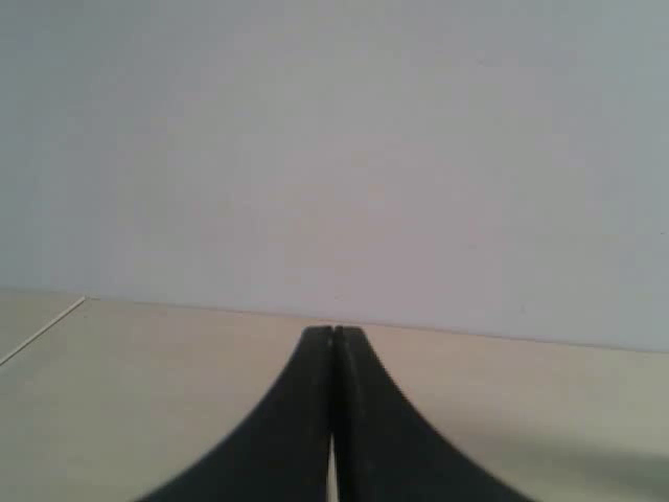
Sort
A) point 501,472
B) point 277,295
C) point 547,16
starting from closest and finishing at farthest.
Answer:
point 501,472, point 547,16, point 277,295

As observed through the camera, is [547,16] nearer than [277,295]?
Yes

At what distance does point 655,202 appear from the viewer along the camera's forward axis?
60.8 centimetres

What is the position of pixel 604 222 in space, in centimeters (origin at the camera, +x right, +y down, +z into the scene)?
(32.4, -0.6, 61.9)

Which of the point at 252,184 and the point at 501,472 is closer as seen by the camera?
the point at 501,472

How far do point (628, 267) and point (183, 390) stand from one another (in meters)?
0.539

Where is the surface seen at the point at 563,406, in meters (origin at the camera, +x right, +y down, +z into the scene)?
(0.240, 0.185, 0.539)

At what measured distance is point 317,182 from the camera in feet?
2.034

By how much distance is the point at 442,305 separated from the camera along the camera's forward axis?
66.3cm

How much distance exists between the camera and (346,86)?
580 mm

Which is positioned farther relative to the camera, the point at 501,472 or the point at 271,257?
the point at 271,257

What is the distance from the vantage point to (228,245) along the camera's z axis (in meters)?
0.656

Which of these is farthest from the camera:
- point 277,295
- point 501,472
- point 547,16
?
point 277,295

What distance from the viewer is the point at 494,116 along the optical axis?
22.94 inches

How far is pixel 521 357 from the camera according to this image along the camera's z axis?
2.075 feet

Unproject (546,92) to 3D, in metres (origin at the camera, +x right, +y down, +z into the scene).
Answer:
(0.235, -0.149, 0.572)

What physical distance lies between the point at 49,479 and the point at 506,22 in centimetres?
59.3

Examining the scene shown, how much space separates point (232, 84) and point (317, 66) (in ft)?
0.321

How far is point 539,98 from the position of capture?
57.4cm

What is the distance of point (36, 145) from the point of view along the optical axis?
2.041ft

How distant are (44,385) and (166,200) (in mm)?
242

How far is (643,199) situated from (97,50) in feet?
2.110

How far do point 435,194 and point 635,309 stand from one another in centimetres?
29.9
